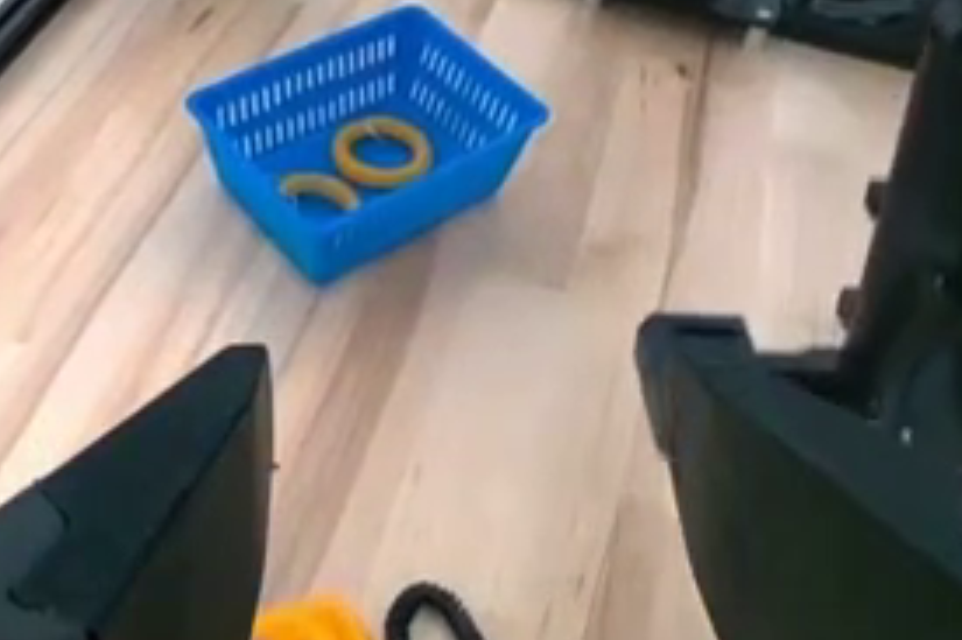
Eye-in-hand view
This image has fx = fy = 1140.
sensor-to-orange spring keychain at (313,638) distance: 17 inches
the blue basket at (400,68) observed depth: 25 inches
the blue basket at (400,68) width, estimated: 6 inches
